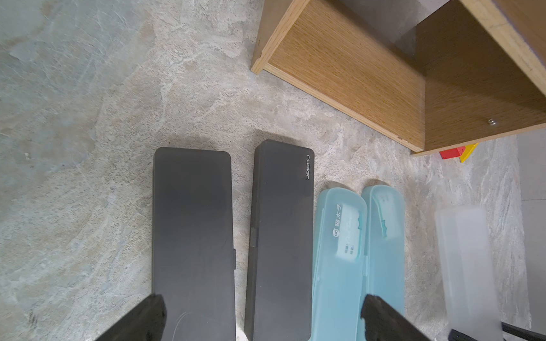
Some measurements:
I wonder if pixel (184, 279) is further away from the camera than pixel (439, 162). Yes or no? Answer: no
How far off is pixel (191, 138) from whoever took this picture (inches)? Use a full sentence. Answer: In this image, the depth of pixel (191, 138) is roughly 8.5 inches.
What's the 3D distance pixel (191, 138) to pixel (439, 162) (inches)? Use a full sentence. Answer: The distance from pixel (191, 138) to pixel (439, 162) is 17.7 inches.
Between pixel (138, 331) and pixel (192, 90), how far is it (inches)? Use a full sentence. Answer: The distance of pixel (192, 90) from pixel (138, 331) is about 8.1 inches.
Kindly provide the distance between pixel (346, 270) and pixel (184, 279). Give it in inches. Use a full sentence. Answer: A straight line from pixel (346, 270) to pixel (184, 279) would be 7.6 inches long.
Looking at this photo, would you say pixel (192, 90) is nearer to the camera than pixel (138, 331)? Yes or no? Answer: no
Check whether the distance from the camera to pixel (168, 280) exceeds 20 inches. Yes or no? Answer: no
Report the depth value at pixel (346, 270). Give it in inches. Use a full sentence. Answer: The scene depth at pixel (346, 270) is 10.5 inches.
